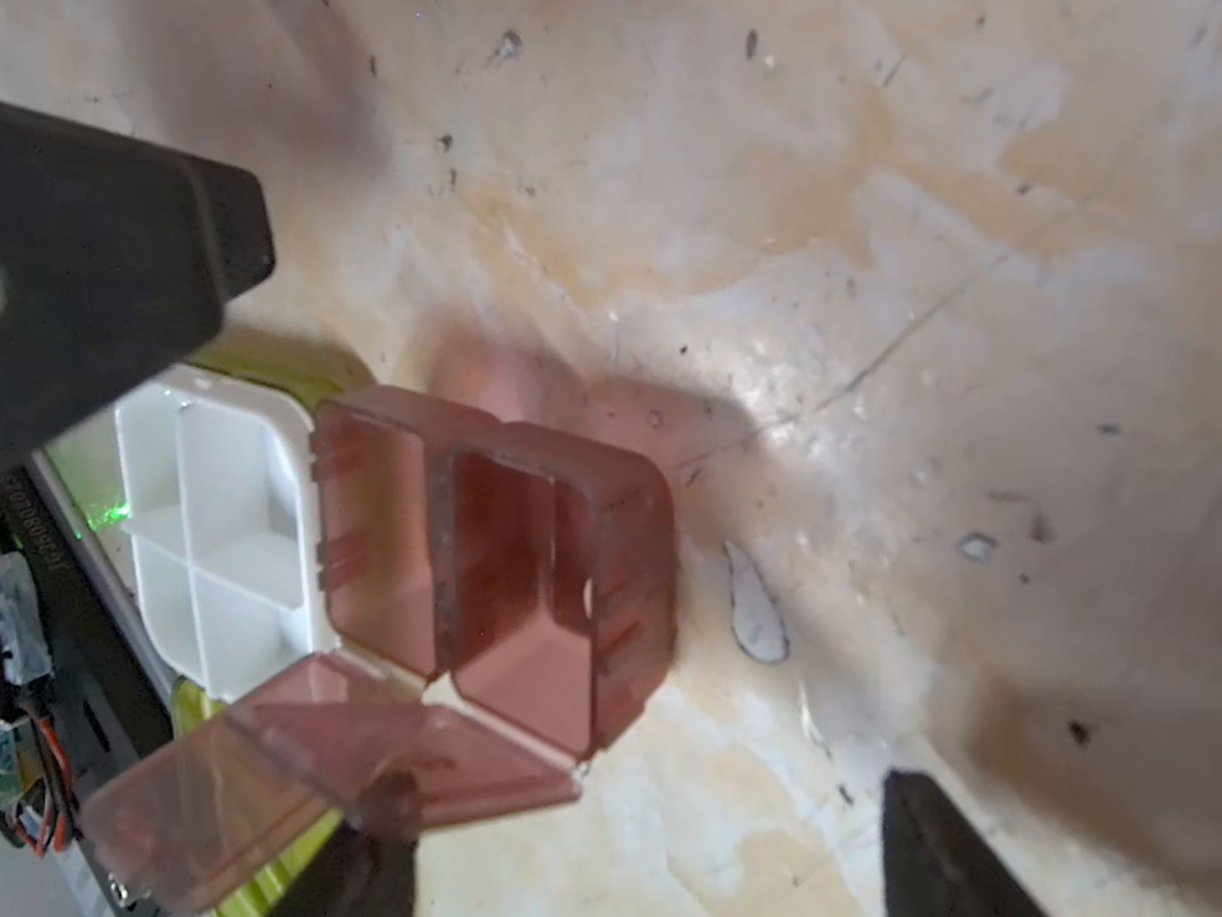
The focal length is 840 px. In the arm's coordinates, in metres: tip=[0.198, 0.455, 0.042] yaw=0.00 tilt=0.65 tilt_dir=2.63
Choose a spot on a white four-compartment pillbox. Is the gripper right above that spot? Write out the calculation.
White four-compartment pillbox: pixel (211, 524)
Going straight down, the gripper lands at: (759, 725)
Offset right in the picture ~ -0.108 m
Offset up in the picture ~ 0.012 m
Picture right, in the arm's axes = (cos(yaw), sin(yaw)) = (cos(0.00), sin(0.00)) = (1.000, 0.000)
Picture up, in the arm's axes = (-sin(yaw), cos(yaw)) = (0.000, 1.000)
Move = offset right * picture right + offset up * picture up = -0.108 * (1.000, 0.000) + 0.012 * (0.000, 1.000) = (-0.108, 0.012) m
Goal = tip + move = (0.198, 0.455) + (-0.108, 0.012) = (0.090, 0.467) m
Distance to move = sqrt((-0.108)**2 + 0.012**2) = 0.109 m
Lined up (within 0.02 m)? 0.109 >= 0.02, so no
